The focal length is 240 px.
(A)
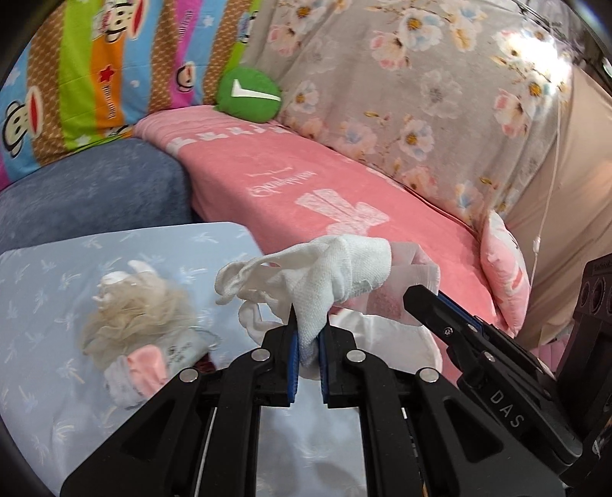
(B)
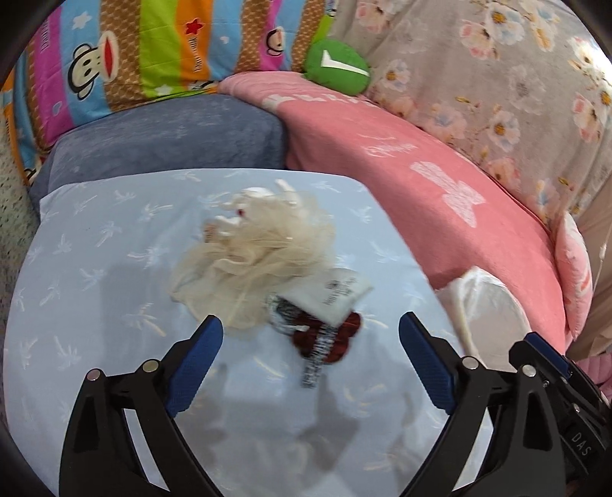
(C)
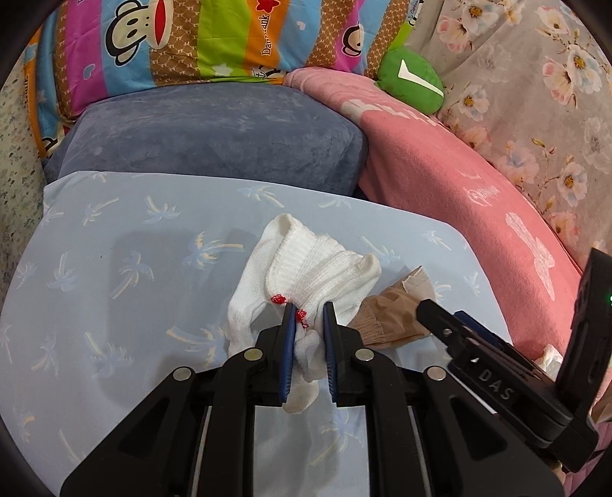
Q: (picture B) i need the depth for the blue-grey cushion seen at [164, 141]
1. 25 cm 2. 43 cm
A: 2
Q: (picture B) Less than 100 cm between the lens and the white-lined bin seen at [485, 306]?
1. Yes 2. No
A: 1
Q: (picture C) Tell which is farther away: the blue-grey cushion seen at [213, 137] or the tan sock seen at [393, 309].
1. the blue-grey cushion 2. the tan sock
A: 1
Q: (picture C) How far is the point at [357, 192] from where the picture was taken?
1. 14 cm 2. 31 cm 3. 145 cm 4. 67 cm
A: 4
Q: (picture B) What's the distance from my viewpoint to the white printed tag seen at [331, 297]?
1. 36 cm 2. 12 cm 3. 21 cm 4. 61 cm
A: 3
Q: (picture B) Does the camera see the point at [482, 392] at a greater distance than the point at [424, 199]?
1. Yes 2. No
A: 2
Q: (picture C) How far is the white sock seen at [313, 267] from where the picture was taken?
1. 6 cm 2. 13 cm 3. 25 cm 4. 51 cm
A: 2
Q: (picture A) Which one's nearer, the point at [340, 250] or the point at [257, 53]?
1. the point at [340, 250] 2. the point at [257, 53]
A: 1
